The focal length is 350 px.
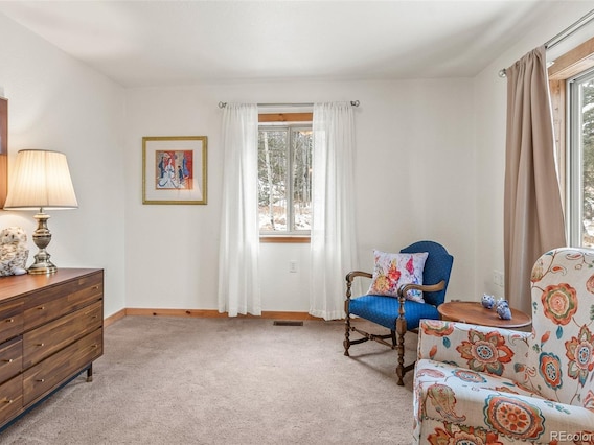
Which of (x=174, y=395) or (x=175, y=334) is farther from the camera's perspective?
(x=175, y=334)

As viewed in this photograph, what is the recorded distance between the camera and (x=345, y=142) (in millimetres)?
3497

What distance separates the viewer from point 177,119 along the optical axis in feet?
12.1

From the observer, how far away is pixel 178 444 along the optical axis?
1.71m

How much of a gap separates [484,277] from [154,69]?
3727 millimetres

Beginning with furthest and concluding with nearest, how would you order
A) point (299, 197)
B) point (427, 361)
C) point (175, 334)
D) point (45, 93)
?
1. point (299, 197)
2. point (175, 334)
3. point (45, 93)
4. point (427, 361)

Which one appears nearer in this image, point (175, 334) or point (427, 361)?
point (427, 361)

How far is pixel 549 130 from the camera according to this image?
228 centimetres

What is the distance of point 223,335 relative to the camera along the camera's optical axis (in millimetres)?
3190

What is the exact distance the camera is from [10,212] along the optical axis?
7.55ft

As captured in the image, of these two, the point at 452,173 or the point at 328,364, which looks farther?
the point at 452,173

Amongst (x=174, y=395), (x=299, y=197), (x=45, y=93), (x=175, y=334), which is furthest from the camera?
(x=299, y=197)

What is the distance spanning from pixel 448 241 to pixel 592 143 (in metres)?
1.53

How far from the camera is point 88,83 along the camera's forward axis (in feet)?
10.3

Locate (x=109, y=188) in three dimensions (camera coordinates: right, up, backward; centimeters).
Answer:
(-192, 35, -345)

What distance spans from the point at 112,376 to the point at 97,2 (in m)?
2.50

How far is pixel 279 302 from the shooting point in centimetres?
370

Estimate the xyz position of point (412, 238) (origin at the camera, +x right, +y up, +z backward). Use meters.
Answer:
(1.19, -0.17, -3.61)

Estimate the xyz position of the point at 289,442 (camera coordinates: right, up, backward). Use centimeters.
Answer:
(-4, -112, -175)

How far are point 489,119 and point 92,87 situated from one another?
3721mm

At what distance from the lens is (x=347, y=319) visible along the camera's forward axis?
2.90 meters

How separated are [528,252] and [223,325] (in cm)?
269

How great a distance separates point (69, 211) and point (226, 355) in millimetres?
1806
